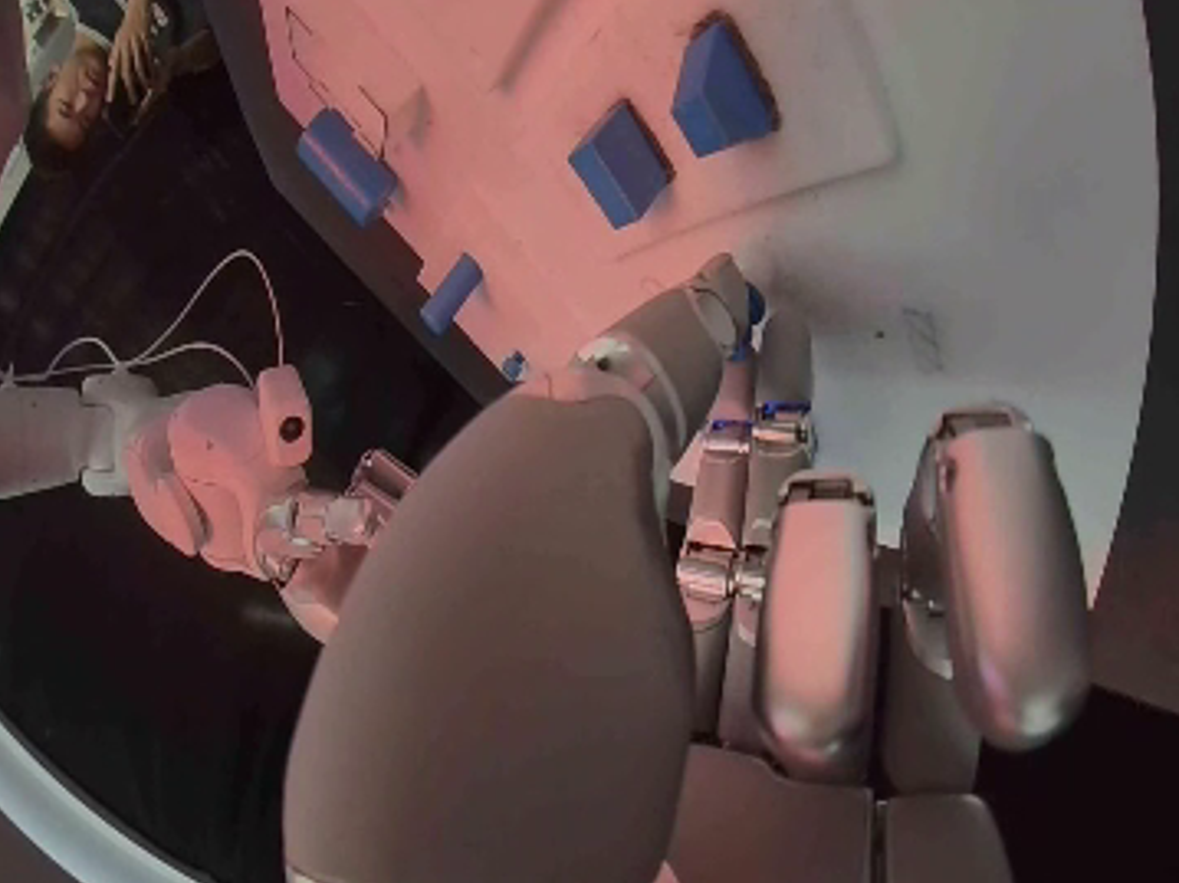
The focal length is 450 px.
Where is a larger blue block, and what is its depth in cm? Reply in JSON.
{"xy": [724, 103], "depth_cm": 7.9}
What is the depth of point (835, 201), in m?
0.103
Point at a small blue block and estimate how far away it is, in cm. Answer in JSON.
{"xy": [619, 159], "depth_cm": 10.8}
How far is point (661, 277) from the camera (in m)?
0.168
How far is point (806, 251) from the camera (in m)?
0.121
